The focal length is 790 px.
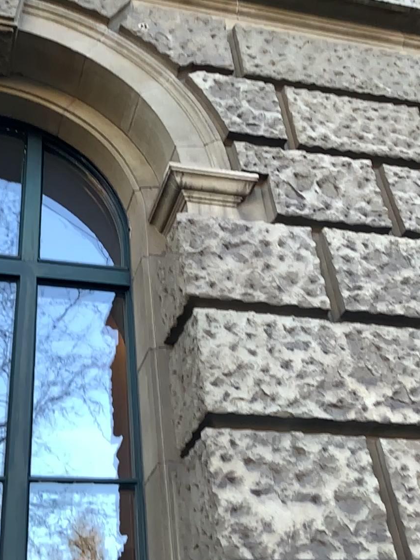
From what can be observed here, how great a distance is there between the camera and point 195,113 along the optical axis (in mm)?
3975

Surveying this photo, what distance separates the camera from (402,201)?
3.95 m

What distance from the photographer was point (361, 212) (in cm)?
381

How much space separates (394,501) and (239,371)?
71 centimetres

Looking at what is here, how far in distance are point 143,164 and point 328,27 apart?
1615 millimetres

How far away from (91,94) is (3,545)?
2280mm

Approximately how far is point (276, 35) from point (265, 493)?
2.81m

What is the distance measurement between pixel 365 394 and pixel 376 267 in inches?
27.0

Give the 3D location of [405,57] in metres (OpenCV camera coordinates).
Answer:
(1.21, -1.37, 4.82)

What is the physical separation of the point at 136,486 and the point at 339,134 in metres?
2.05

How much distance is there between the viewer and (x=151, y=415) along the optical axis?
11.2 ft

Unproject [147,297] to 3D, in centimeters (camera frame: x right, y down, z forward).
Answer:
(-29, 8, 370)

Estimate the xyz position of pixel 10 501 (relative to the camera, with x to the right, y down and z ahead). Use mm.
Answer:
(-761, 838, 3063)

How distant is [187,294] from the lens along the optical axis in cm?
322

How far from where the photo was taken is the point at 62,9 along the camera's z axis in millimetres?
4161

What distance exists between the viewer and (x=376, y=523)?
9.34 feet

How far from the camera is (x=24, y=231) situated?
3.89 meters

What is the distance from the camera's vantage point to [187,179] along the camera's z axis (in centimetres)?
359
